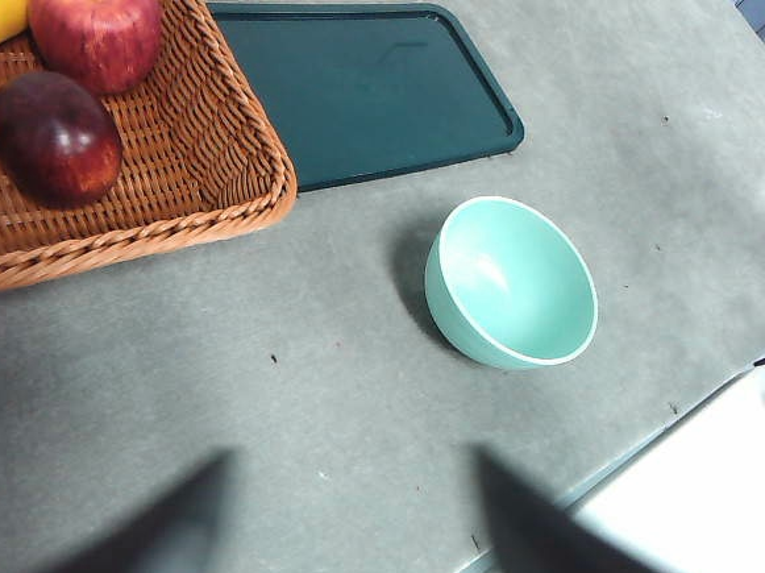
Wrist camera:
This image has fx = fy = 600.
- the plum width estimate: 0.055 m
